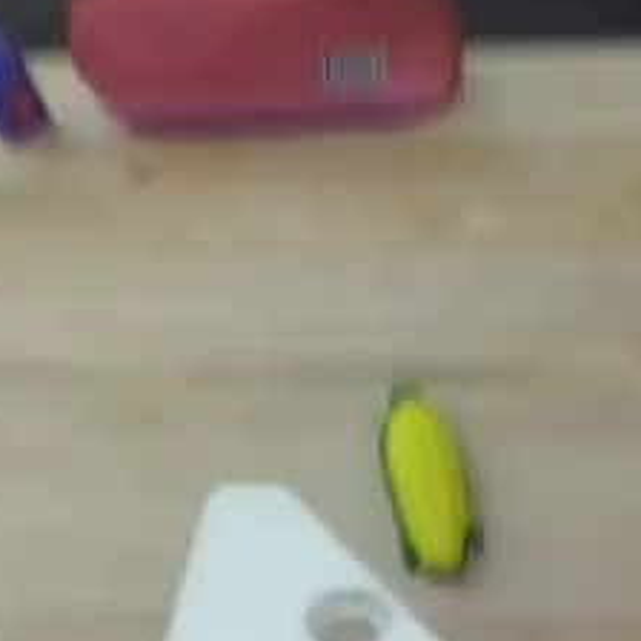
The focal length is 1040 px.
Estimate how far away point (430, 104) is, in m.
0.652
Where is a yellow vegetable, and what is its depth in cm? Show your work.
Position in the image: (422, 467)
Edges: (390, 489), (463, 472)
Size in the image = sqrt((463 - 390)**2 + (489 - 472)**2) = 75 px
Physical size ~ 3.2 cm
Distance = focal length * physical size / size in the image = 1040 * 3.2 / 75 = 44.4 cm
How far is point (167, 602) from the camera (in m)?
0.447
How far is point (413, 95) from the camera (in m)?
0.647
